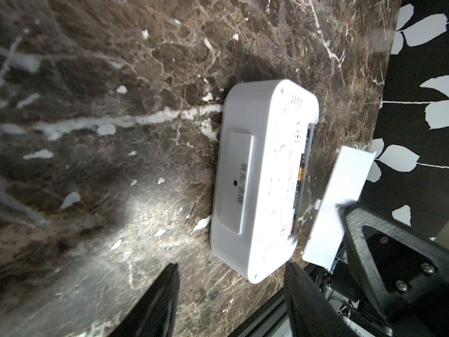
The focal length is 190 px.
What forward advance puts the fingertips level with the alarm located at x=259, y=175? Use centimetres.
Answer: 4.1 cm
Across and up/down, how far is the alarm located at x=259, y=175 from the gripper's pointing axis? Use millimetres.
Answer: right: 19 mm and up: 28 mm
